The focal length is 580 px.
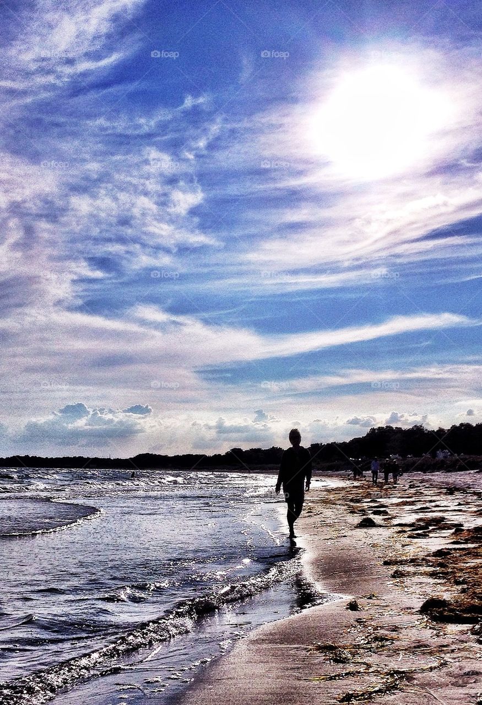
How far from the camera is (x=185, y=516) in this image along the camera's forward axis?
65.4 ft

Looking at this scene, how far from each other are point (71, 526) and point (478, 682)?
1481cm

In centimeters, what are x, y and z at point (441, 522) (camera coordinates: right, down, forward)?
(469, 398, 1366)

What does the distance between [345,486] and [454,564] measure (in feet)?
130

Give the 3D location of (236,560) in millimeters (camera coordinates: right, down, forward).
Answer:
(-78, 3696, 10391)

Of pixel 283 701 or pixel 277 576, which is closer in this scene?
pixel 283 701

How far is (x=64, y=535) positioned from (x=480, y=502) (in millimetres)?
13227

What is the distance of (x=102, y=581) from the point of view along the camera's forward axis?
8.73 meters

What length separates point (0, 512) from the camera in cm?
2145

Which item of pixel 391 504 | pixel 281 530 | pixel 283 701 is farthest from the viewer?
pixel 391 504

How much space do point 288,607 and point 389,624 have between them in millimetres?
1664

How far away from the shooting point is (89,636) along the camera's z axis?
19.7 feet

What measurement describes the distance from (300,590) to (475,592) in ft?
7.73

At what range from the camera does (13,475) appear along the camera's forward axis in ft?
221

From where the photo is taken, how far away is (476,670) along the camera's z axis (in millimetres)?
3891

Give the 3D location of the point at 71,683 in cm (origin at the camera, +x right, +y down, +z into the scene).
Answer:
(-135, 264, 465)

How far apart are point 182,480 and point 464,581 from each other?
229 feet

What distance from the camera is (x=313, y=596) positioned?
23.7ft

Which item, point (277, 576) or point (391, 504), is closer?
point (277, 576)

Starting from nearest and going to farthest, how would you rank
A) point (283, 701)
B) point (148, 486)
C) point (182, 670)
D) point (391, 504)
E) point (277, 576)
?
point (283, 701) < point (182, 670) < point (277, 576) < point (391, 504) < point (148, 486)

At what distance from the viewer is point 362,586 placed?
754 centimetres

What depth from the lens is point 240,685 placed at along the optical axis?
13.5 ft

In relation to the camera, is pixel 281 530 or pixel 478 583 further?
pixel 281 530
